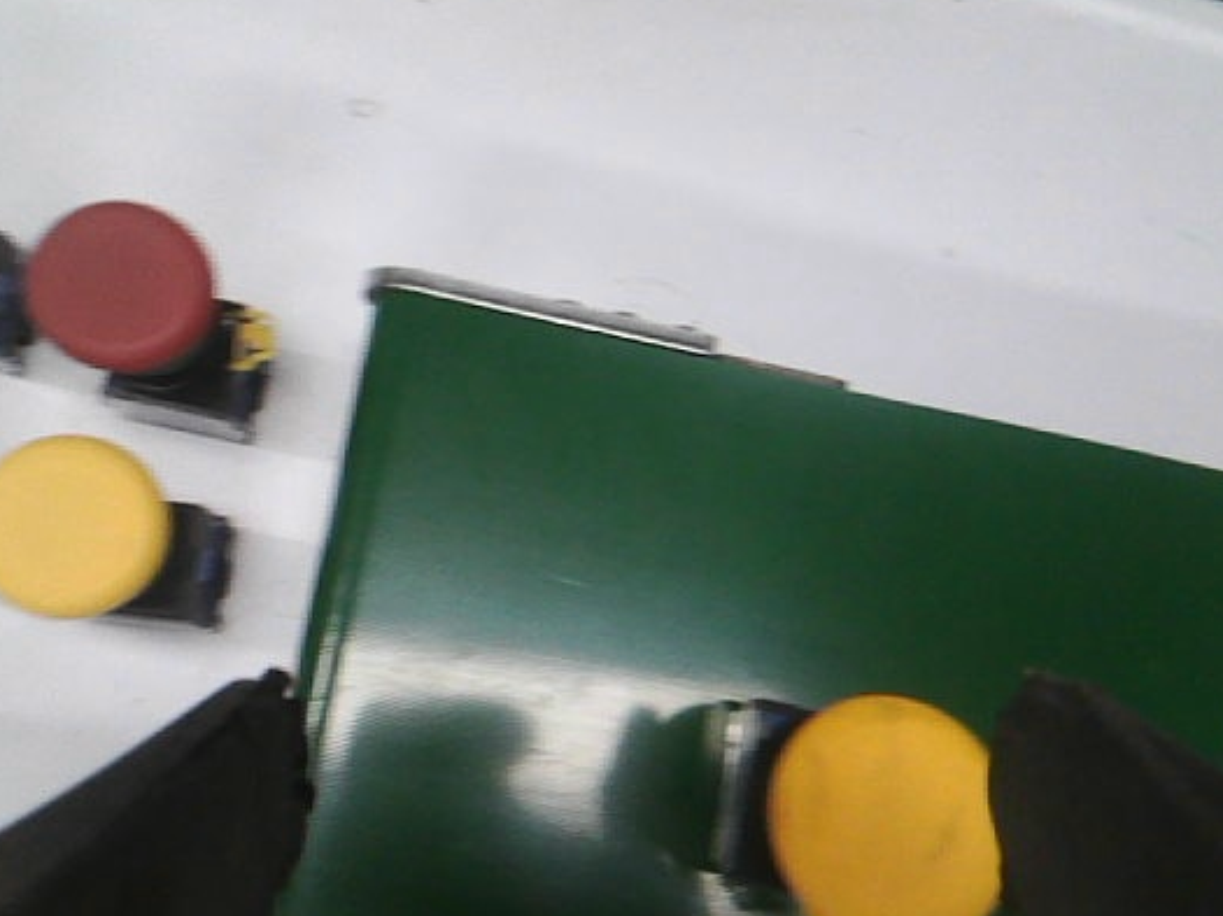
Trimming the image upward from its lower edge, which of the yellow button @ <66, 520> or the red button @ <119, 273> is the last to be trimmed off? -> the red button
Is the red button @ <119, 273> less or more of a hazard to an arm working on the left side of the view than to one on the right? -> more
